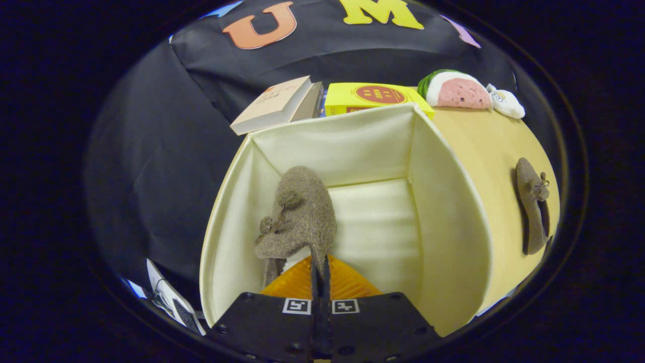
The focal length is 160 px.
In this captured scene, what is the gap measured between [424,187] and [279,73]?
0.73 metres

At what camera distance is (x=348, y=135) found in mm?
163

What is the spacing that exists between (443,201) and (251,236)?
0.19m

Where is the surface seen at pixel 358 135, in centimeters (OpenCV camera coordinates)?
(3.3, -5.8, 16.1)

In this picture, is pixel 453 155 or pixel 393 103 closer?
pixel 453 155

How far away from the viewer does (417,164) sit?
16.1 centimetres

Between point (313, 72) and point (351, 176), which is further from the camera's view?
point (313, 72)

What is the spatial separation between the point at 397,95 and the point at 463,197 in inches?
15.66

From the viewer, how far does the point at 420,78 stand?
47.7cm

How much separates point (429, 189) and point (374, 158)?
0.08 m

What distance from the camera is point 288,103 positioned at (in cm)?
31.4

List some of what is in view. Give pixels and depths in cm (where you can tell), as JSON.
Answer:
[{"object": "small white plush", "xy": [506, 103]}, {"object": "yellow table", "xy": [489, 146]}, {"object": "yellow box", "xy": [375, 98], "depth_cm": 32.7}, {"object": "tilted beige book", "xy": [274, 103], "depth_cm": 32.8}, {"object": "watermelon-slice plush", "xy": [456, 91]}, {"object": "cream storage box", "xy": [443, 212], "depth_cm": 11.1}]

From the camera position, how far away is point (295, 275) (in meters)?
0.10

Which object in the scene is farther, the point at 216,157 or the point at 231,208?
the point at 216,157

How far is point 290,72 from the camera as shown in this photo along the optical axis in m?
0.52

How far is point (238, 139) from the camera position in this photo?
0.78m

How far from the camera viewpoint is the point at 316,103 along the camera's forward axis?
353 millimetres

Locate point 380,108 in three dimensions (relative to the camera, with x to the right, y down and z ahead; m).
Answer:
(0.049, -0.081, 0.130)
